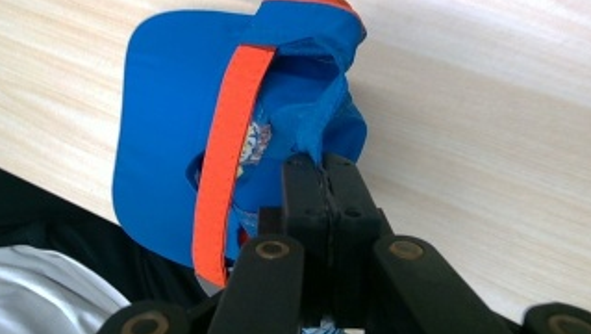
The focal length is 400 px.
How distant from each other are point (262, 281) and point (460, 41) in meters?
0.232

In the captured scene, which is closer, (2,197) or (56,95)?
(56,95)

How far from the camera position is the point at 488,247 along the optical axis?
256 millimetres

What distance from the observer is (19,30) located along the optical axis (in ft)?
1.032

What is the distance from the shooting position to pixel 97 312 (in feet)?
1.246

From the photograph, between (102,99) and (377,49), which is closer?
(377,49)

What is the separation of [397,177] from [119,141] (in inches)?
7.85

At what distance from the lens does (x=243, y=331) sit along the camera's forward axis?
0.054 m

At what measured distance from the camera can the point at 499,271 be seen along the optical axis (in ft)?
0.841

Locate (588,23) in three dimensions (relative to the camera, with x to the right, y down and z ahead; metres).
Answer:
(0.166, -0.082, 0.233)

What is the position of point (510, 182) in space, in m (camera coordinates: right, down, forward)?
(0.131, 0.010, 0.250)

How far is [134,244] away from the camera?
16.26 inches

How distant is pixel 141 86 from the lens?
0.916 ft

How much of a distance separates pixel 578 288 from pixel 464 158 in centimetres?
10.2

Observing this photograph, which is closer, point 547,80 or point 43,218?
point 547,80

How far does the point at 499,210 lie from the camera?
9.95 inches

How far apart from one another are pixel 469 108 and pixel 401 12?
0.241 feet

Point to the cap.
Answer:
(163, 130)
